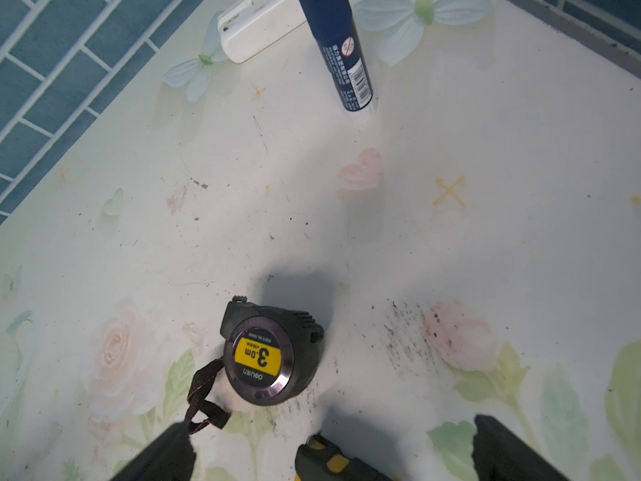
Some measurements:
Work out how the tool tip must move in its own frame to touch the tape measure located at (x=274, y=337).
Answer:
0.033 meters to the left / 0.029 meters down / 0.079 meters forward
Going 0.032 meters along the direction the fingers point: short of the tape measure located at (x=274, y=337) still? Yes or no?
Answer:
Yes
